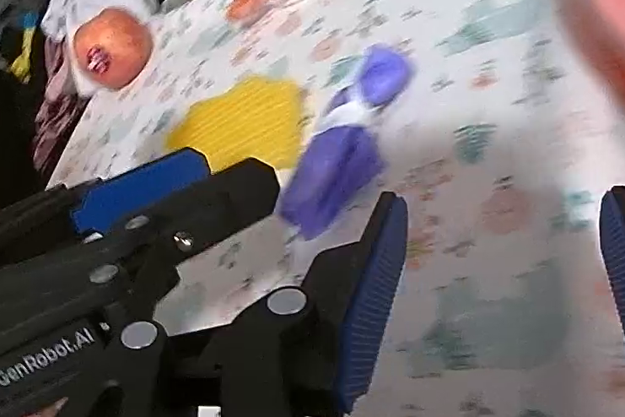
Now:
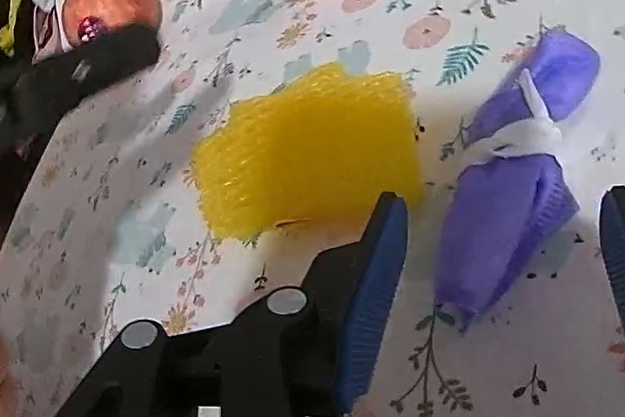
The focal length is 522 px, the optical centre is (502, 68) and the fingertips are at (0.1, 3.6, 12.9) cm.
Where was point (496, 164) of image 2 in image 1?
[321, 134]
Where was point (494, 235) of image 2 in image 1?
[312, 180]
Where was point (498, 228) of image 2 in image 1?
[314, 175]
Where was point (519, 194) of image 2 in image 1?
[331, 153]
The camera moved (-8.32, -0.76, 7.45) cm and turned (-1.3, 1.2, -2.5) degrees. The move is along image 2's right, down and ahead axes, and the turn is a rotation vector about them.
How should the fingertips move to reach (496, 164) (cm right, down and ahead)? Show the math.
Same point in image 1: (321, 134)
Lens distortion: small
With the camera's turn undone = (321, 134) rotated by (1.3, -1.2, 2.5) degrees = (307, 114)
Parallax in x = 307 - 496 = -189 px
Pixels from centre = 307 - 502 = -195 px
Depth = (focal length · move right - pixels from centre · move ahead) / parallax = (522 · (-8.32) - (-195) · 7.45) / (-189) = (-4343.04 - (-1452.75)) / (-189) = -2890.29 / (-189) = 15.3 cm
Right of the camera = (x - centre x) · depth / focal length = (496 - 502) · 15.3 / 522 = -0.2 cm
Down from the camera = (y - centre y) · depth / focal length = (164 - 68) · 15.3 / 522 = 2.8 cm
From the fingertips = (right, down, depth) - fingertips = (-0.2, 2.8, 15.3) - (0.1, 3.6, 12.9) = (-0.3, -0.8, 2.4) cm
Would the fingertips close on that exact spot? no
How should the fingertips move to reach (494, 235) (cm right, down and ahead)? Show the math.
Same point in image 1: (312, 180)
Lens distortion: too large to triangulate
Depth by eye ≈ 13.0 cm
Right of the camera = (x - centre x) · depth / focal length = (494 - 502) · 13.0 / 522 = -0.2 cm
Down from the camera = (y - centre y) · depth / focal length = (235 - 68) · 13.0 / 522 = 4.2 cm
From the fingertips = (right, down, depth) - fingertips = (-0.2, 4.2, 13.0) - (0.1, 3.6, 12.9) = (-0.3, 0.6, 0.1) cm
Would the fingertips close on that exact spot? yes
